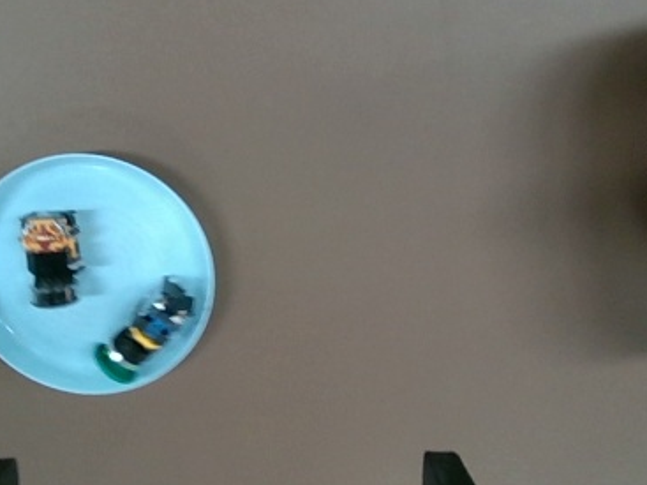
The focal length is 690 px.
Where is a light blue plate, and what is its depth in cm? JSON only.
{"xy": [140, 238], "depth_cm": 51.0}
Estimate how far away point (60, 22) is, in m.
0.47
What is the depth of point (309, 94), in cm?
48.7
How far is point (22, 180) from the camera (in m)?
0.49
